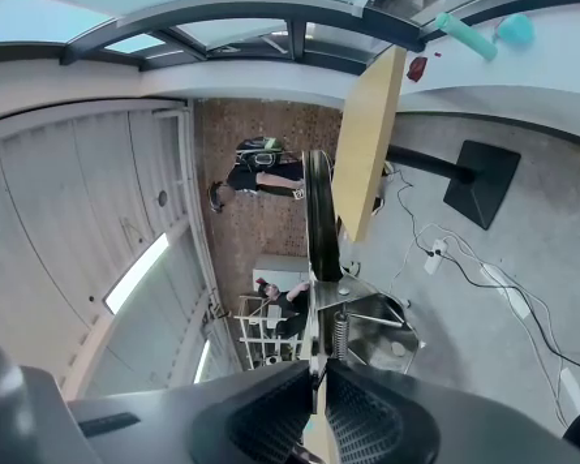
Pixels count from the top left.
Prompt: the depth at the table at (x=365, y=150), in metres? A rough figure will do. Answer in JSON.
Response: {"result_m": 0.55}

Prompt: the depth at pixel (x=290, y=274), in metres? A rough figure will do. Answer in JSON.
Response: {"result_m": 3.48}

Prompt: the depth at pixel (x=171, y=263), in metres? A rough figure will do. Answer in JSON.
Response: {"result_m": 3.22}

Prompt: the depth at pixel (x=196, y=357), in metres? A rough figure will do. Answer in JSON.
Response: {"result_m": 3.74}

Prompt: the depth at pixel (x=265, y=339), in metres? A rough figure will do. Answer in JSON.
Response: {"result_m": 4.49}

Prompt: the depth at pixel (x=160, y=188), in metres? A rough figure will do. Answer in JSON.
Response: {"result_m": 2.82}

